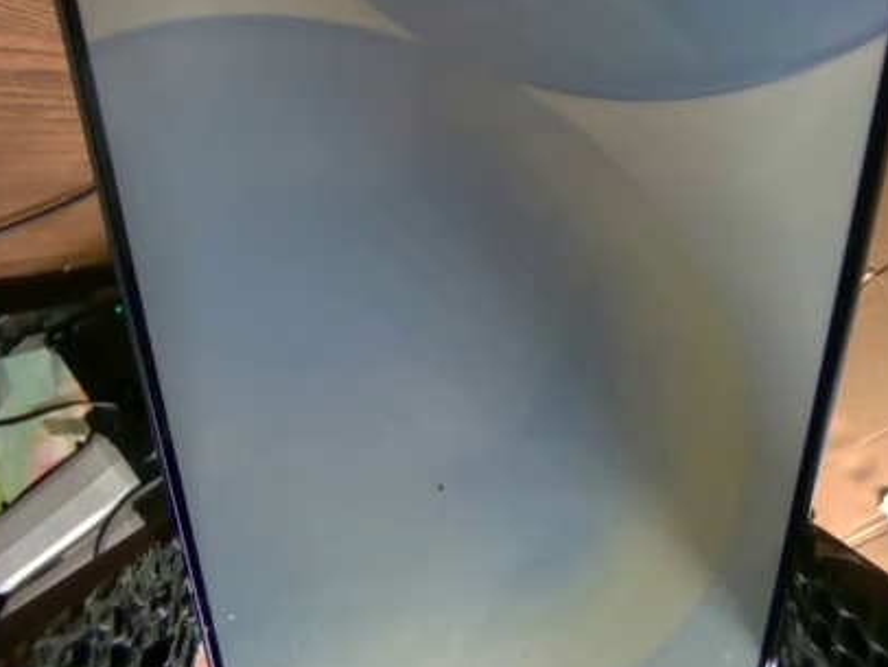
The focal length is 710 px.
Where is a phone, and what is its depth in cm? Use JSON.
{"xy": [491, 132], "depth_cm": 6.5}
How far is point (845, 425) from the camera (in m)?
0.935
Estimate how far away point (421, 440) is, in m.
0.077
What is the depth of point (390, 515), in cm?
8.1
